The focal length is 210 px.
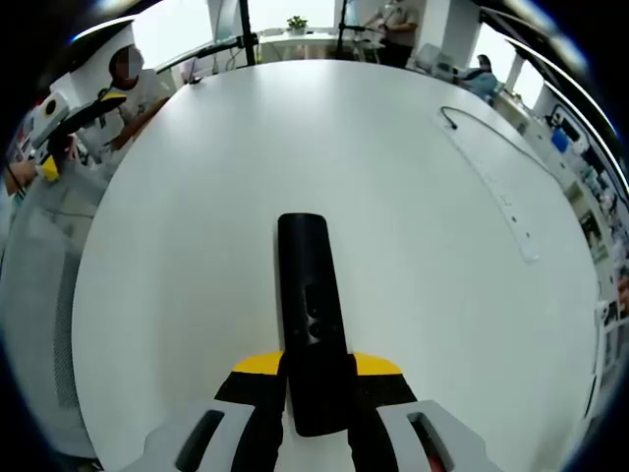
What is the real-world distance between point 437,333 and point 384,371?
0.244ft

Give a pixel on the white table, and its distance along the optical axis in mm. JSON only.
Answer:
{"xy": [177, 256], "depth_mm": 151}

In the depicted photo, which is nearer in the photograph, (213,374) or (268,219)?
(213,374)

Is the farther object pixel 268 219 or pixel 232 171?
pixel 232 171

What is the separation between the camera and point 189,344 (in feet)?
0.396

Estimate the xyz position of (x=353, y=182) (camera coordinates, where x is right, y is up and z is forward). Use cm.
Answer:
(3.6, 6.7, 18.6)

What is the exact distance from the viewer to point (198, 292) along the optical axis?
0.454ft

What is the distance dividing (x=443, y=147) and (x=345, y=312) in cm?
27.1

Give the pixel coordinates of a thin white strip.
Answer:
(496, 192)

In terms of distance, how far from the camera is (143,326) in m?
0.122

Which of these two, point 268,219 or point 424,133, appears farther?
point 424,133

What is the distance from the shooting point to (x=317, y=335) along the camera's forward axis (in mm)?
109

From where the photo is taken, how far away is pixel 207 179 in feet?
0.621

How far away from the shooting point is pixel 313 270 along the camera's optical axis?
128mm

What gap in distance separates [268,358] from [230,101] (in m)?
0.405

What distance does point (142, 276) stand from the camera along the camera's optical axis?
0.141 meters

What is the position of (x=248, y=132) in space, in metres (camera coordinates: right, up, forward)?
(-0.086, 0.157, 0.227)

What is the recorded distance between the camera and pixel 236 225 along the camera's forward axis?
164 millimetres

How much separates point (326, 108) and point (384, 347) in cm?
31.2

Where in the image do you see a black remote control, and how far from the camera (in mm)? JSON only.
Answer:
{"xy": [307, 295], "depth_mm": 121}
